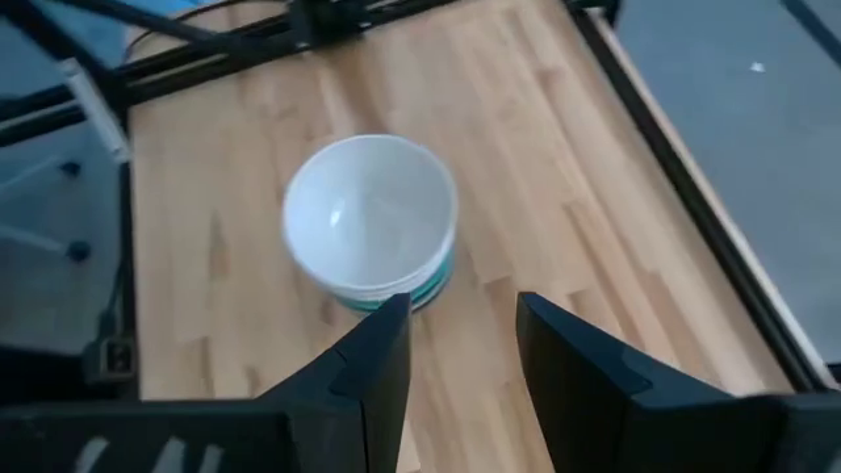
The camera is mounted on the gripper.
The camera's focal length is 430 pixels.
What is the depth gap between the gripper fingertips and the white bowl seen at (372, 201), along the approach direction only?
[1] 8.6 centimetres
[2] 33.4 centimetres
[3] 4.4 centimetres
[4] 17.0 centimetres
2
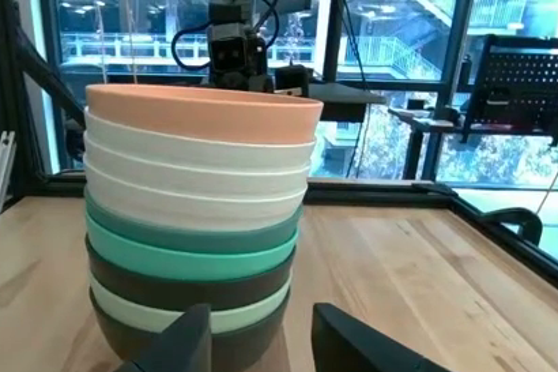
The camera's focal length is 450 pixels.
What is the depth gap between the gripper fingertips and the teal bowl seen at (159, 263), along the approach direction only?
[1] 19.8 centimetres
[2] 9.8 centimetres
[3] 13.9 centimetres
3
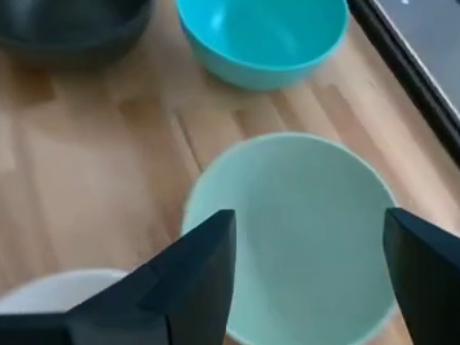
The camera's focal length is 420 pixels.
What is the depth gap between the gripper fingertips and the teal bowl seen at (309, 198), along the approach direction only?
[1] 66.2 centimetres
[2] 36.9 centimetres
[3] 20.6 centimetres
3
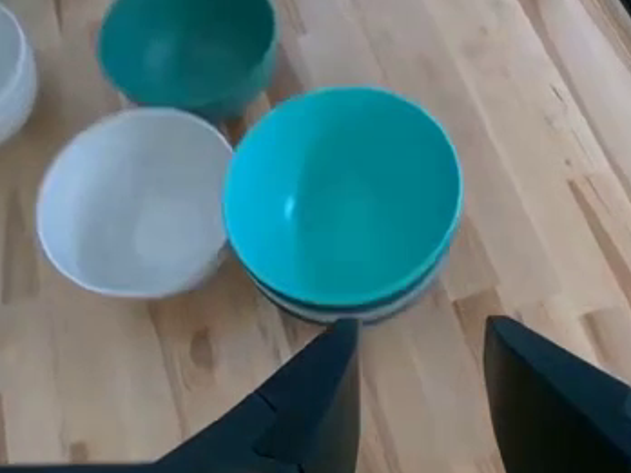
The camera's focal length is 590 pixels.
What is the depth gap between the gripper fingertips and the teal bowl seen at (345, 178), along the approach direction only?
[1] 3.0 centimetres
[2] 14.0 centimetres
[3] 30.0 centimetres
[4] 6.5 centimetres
3
